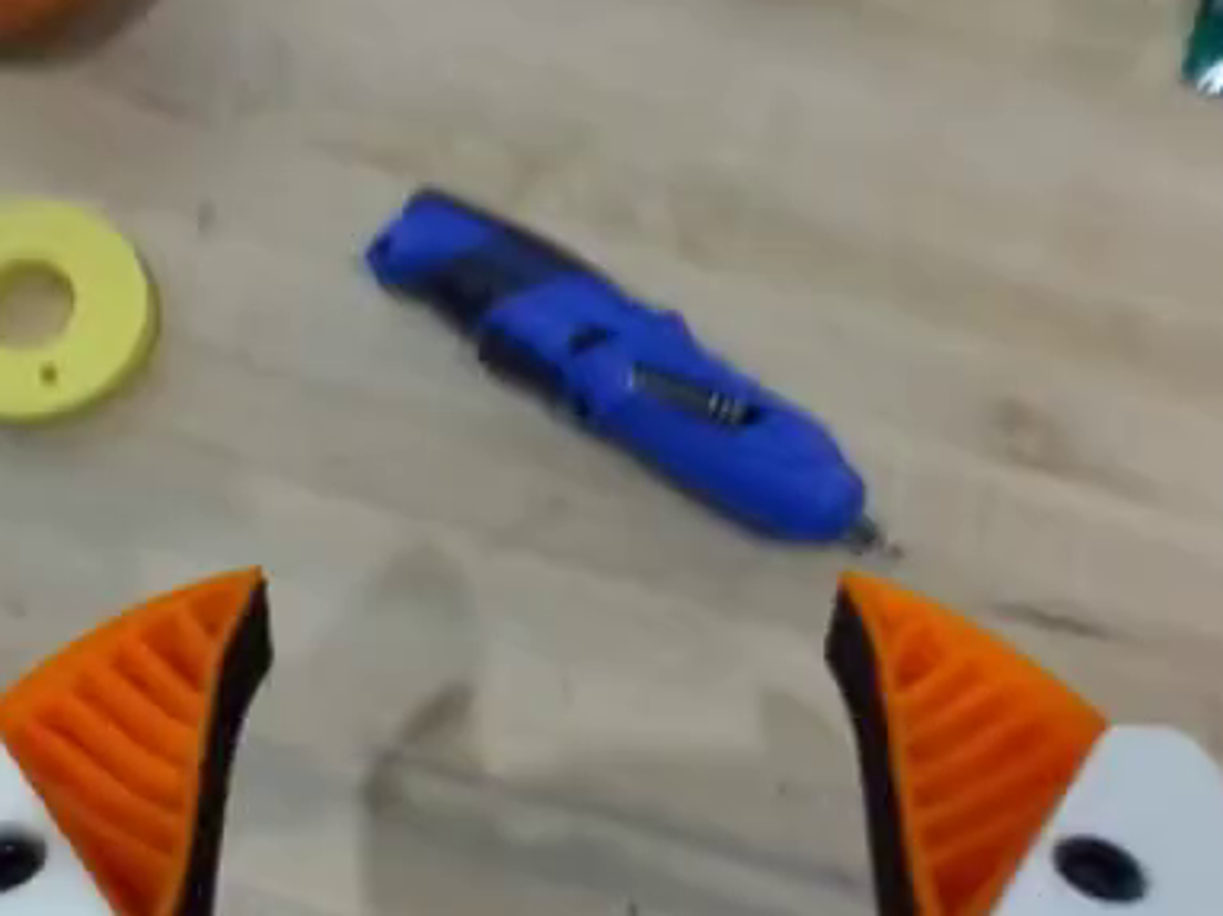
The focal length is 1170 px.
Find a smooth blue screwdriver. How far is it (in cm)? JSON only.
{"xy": [621, 368], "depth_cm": 42.3}
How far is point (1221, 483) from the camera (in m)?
0.470
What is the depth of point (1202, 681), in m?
0.453
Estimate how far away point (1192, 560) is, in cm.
46.3
